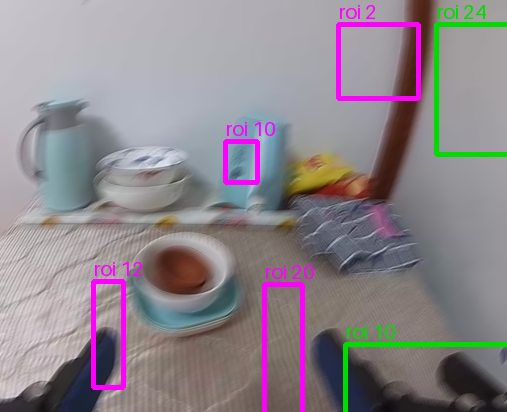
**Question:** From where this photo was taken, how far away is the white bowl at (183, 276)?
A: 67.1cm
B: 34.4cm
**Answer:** B

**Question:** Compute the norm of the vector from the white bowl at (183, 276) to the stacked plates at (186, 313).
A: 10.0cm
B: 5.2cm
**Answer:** B

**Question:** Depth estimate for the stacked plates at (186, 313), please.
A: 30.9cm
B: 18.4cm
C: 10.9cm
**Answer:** A

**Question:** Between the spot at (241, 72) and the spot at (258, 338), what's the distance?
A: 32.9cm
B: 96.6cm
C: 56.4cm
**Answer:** C

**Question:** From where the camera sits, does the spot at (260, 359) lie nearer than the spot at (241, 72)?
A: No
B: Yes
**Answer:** B

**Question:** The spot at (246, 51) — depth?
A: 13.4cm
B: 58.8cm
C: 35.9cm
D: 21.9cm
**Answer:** B

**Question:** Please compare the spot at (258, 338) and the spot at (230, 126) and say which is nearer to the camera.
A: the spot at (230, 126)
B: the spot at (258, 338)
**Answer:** B

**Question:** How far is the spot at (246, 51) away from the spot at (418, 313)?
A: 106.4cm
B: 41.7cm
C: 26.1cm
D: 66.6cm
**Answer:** D

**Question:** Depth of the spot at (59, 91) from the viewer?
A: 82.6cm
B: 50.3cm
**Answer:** B

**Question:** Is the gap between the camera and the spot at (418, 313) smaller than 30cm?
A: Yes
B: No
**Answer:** B

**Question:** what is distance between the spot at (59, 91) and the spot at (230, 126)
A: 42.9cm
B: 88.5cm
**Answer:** A

